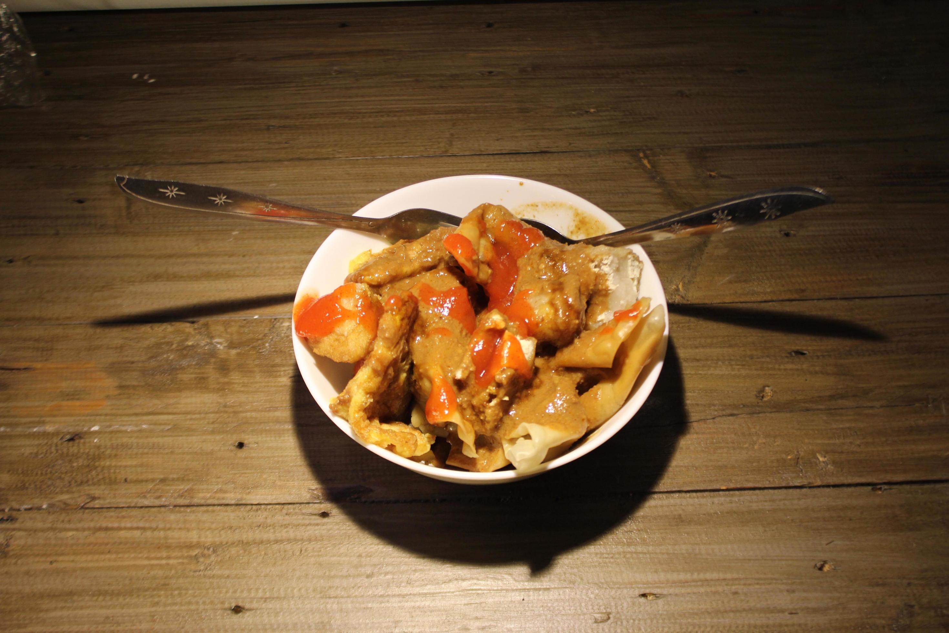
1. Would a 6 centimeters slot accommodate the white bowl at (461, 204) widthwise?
No.
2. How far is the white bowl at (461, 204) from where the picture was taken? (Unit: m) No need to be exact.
0.34 meters.
